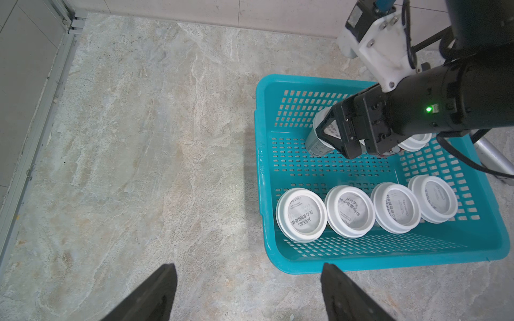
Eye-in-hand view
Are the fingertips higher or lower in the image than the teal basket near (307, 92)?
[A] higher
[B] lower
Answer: [B]
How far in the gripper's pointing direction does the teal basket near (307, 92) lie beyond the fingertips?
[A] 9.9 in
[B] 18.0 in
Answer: [A]
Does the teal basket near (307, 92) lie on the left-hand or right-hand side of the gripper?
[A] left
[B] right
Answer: [B]
